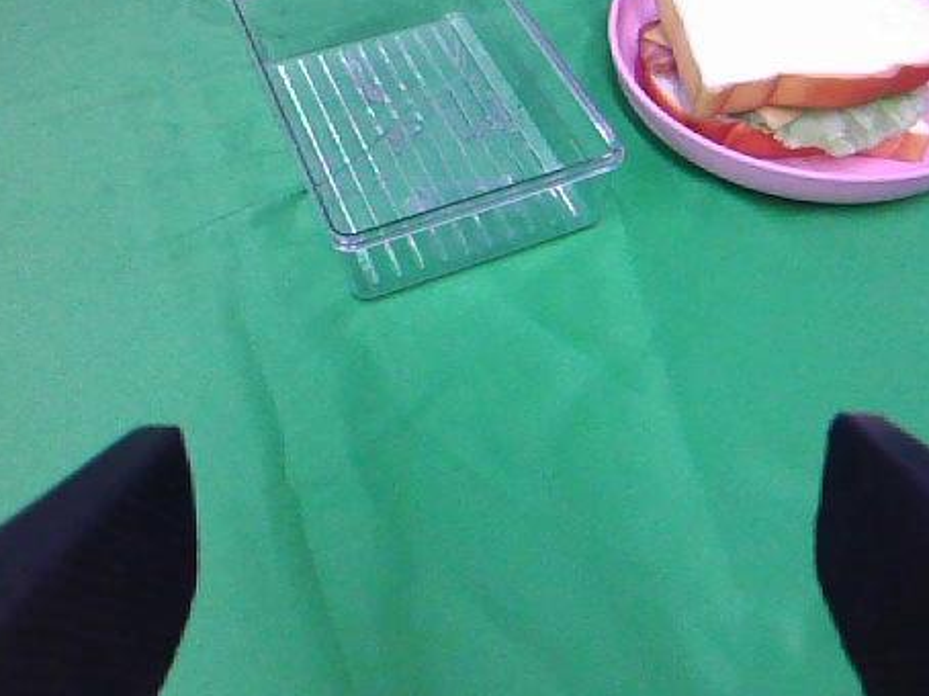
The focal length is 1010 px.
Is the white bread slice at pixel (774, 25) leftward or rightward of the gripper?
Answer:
right
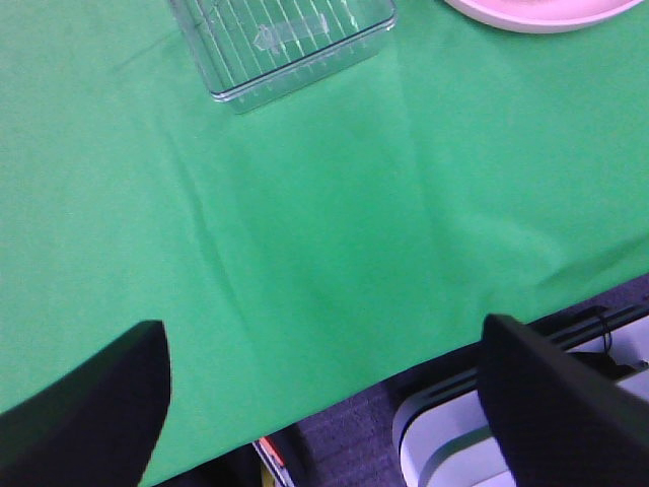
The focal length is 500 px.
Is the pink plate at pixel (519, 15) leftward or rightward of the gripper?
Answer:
right
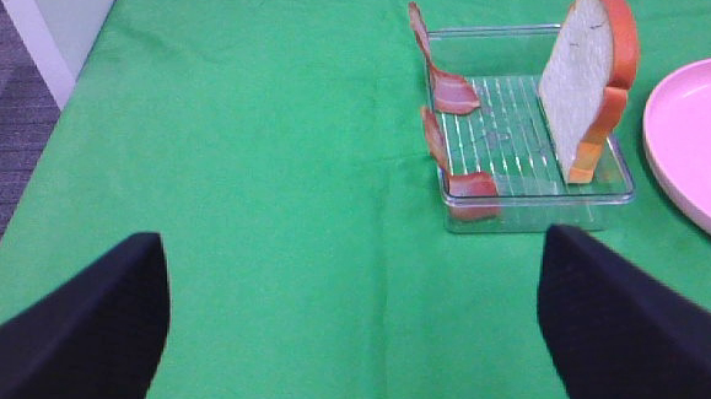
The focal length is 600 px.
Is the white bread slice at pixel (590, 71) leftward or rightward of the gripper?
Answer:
right
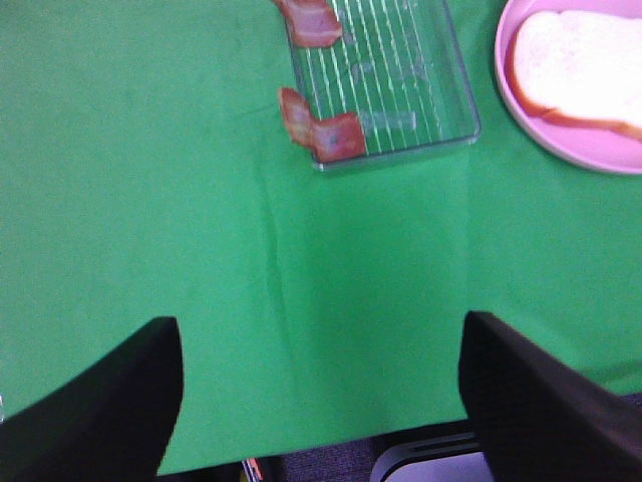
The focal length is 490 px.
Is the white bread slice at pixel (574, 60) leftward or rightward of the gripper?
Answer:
right
